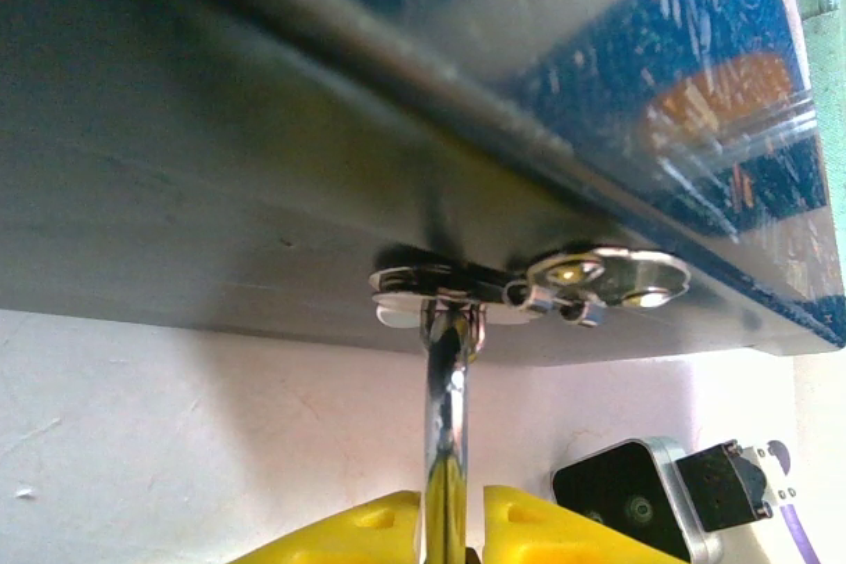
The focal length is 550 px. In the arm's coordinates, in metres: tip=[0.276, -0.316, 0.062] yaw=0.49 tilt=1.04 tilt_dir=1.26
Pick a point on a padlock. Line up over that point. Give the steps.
Padlock: pixel (443, 442)
Going straight down, the gripper lands at: (303, 493)
Gap right in the image: about -0.019 m, after correcting for the viewing angle (in raw pixels, the point is right of the landing spot)
Gap up in the image: about 0.013 m
Image right, in the arm's axes = (cos(yaw), sin(yaw)) = (cos(0.49), sin(0.49)) = (0.882, 0.471)
Image up, in the arm's axes = (-sin(yaw), cos(yaw)) = (-0.471, 0.882)
Move = gap right * image right + gap up * image up = -0.019 * (0.882, 0.471) + 0.013 * (-0.471, 0.882) = (-0.023, 0.003) m
New position = tip + move = (0.276, -0.316) + (-0.023, 0.003) = (0.253, -0.313) m
Length of the move = sqrt((-0.023)^2 + 0.003^2) = 0.023 m
Lined up before moving (within 0.02 m)? 0.023 >= 0.02, so no
